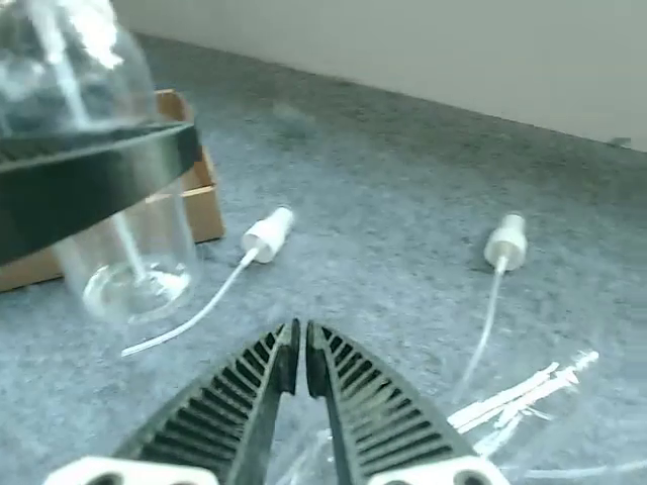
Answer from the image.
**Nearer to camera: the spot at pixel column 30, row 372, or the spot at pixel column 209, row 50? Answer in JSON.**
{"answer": "spot at pixel column 30, row 372"}

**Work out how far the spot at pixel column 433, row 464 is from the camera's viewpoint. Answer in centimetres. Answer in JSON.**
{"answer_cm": 8}

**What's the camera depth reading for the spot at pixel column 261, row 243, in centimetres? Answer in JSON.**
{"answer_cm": 28}

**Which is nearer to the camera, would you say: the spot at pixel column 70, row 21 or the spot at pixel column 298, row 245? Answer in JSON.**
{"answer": "spot at pixel column 70, row 21"}

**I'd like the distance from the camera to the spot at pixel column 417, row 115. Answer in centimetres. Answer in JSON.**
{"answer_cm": 44}

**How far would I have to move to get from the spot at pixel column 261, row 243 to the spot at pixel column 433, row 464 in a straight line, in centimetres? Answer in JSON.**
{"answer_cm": 22}

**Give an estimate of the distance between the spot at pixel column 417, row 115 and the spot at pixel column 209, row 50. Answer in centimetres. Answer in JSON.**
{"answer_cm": 27}

